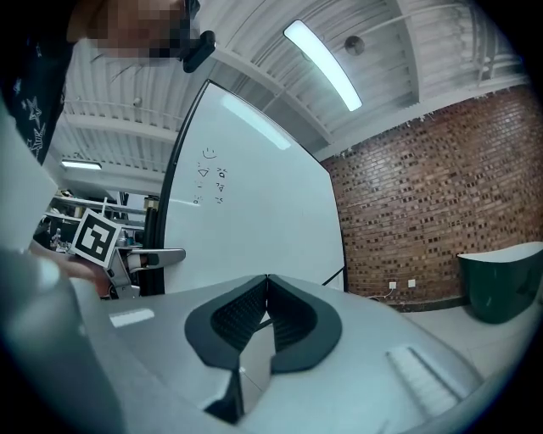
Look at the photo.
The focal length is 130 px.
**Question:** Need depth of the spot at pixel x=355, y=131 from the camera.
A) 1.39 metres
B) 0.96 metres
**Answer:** A

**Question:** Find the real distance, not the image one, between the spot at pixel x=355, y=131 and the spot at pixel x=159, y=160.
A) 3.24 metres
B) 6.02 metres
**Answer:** A

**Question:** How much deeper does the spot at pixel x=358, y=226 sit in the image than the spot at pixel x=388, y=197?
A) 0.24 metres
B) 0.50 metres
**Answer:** A

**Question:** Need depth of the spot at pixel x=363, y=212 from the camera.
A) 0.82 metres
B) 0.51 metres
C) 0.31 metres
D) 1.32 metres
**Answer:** D

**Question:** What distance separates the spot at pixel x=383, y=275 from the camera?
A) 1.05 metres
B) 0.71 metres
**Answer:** A

